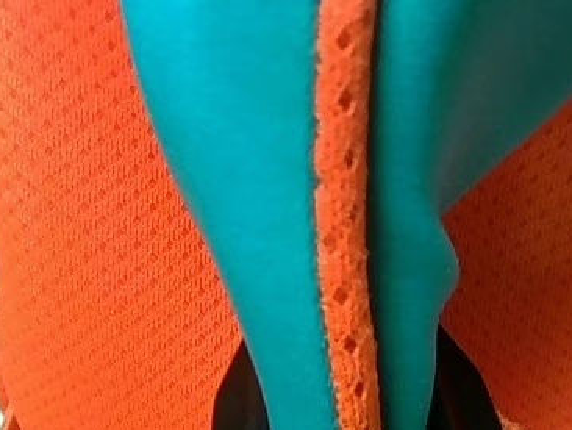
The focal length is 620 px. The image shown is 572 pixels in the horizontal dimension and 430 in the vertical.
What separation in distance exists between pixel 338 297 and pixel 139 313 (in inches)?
2.77

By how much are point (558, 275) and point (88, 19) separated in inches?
3.90

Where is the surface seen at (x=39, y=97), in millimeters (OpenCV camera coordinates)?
(-45, -21, 118)

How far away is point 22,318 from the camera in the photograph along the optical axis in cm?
13.5

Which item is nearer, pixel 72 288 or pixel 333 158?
pixel 333 158

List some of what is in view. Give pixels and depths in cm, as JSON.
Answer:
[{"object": "teal shoulder strap", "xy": [343, 188], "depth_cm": 6.5}]

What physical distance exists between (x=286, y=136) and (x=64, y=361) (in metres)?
0.096

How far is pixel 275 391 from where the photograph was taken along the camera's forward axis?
76 millimetres

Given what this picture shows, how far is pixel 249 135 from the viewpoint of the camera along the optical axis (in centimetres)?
6.5

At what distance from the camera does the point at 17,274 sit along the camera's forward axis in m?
0.132

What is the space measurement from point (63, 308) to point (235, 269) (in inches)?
2.90

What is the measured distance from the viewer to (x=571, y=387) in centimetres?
12.1

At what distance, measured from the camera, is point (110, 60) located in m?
0.114

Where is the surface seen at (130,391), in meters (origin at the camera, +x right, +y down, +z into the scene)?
(-0.034, 0.039, 0.136)

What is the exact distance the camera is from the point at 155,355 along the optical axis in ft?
0.431

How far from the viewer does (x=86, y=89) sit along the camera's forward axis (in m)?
0.116

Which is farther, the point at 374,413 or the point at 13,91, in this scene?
the point at 13,91
